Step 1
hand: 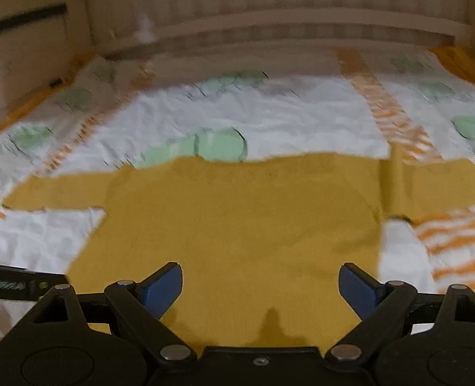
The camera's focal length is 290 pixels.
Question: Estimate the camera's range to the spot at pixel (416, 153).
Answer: 42.7 cm

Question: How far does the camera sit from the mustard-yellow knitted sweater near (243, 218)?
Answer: 36.6 cm

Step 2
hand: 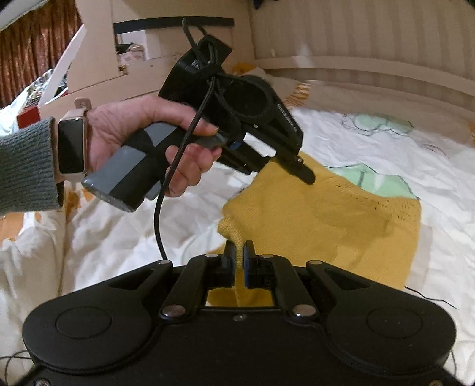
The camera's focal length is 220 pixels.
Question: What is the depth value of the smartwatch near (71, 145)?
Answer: 13.0 cm

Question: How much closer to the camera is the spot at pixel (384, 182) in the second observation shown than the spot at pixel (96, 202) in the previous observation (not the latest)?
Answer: 16.3 cm

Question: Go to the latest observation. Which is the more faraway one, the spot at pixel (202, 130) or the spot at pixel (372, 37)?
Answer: The spot at pixel (372, 37)

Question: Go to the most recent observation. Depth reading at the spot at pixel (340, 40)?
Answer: 84.7 cm

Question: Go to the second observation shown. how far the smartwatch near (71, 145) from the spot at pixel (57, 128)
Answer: 2.2 cm

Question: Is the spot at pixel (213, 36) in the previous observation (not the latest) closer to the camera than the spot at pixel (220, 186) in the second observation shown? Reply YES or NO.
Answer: NO

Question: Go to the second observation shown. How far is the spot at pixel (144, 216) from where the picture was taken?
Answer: 33.1 cm

